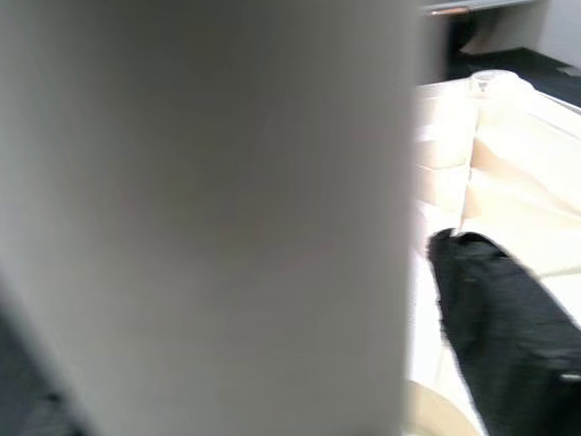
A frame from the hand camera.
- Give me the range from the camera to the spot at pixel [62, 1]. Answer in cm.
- 4.3 cm
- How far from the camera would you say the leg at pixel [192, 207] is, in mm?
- 51 mm
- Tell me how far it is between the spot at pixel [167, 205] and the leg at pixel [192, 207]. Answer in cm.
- 0.3 cm
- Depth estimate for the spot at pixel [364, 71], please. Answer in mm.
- 46 mm
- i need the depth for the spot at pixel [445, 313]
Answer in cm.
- 8.6 cm
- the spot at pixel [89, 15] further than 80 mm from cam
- no
